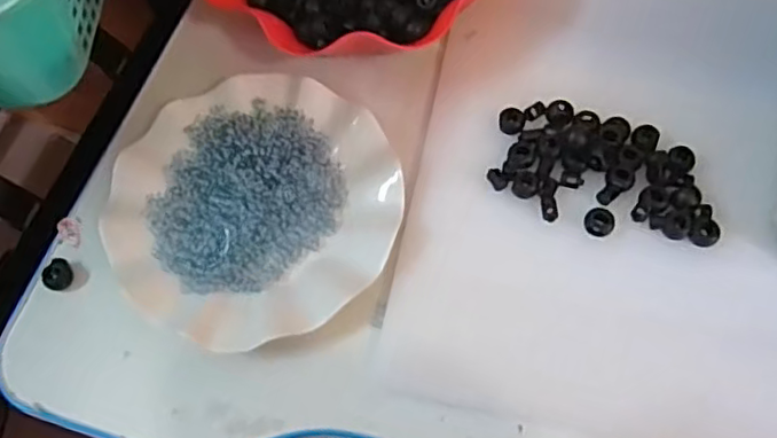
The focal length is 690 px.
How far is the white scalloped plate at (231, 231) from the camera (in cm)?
44.0
